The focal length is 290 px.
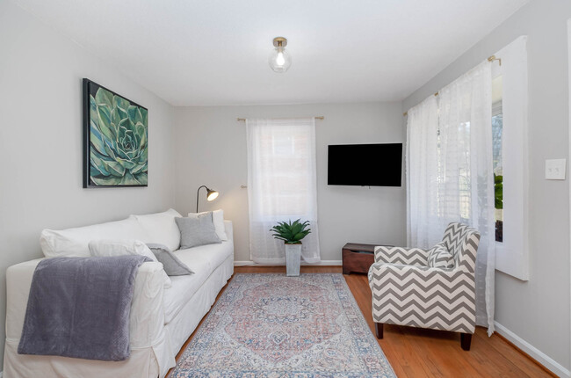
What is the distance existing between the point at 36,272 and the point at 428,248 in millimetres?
3460

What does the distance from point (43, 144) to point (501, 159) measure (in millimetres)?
3479

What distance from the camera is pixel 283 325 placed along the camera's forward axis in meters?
2.55

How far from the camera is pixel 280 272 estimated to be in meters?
4.09

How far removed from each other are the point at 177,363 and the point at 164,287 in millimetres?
540

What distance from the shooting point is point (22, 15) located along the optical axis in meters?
2.00

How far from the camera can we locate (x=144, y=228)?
2943 mm

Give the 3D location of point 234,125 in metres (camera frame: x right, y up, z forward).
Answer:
(-0.78, 0.96, 4.43)

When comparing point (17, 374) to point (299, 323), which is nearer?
point (17, 374)

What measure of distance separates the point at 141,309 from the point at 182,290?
1.47 feet

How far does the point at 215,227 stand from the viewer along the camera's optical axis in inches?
147

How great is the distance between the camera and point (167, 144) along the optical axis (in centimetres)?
421

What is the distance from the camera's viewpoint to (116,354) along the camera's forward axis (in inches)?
65.2

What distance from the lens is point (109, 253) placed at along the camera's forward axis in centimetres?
194

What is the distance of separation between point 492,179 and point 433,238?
1.08 meters

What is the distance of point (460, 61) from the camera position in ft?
9.29

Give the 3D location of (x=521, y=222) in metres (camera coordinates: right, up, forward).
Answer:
(1.67, -0.24, 2.06)

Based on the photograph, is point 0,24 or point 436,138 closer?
point 0,24

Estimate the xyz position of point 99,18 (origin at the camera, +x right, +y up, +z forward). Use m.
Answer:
(-1.37, 1.25, 2.16)

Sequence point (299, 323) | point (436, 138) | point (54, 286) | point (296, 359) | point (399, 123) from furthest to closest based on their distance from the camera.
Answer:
point (399, 123) → point (436, 138) → point (299, 323) → point (296, 359) → point (54, 286)

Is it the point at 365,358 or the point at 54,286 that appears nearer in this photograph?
the point at 54,286

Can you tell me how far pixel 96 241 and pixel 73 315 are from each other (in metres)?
0.48

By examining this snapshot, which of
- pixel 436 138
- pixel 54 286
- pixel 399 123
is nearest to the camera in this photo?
pixel 54 286
